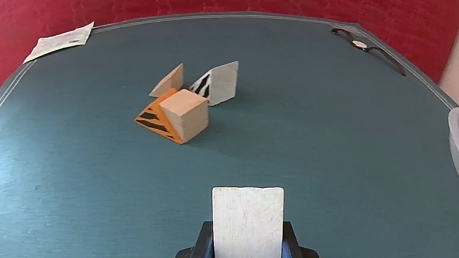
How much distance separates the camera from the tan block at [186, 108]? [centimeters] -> 18.4 centimeters
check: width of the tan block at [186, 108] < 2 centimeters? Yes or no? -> no
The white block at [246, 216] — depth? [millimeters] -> 101 millimeters
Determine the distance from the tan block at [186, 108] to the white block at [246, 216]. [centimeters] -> 11.4 centimeters
